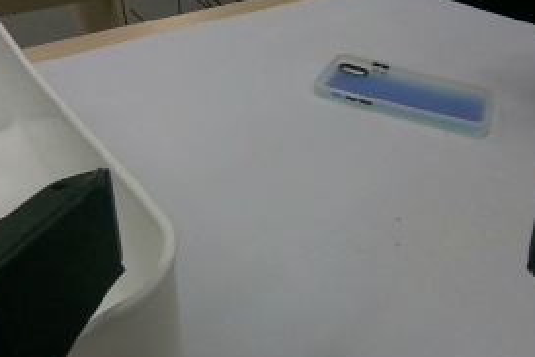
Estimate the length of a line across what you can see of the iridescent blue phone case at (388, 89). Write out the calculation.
True size ≈ 15.2 cm
Opposite edges: (323, 73), (490, 114)
Size in pixels = √((490 − 323)² + (114 − 73)²) = 172 px
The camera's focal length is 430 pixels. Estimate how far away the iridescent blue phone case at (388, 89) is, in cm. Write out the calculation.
Distance from the camera = focal length × true size / size in pixels = 430 × 15.2 / 172 = 38.0 cm
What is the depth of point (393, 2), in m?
0.60
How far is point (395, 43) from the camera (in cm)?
47.8
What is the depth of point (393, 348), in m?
0.19
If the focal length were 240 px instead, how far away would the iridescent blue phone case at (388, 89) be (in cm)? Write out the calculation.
Distance from the camera = focal length × true size / size in pixels = 240 × 15.2 / 172 = 21.2 cm
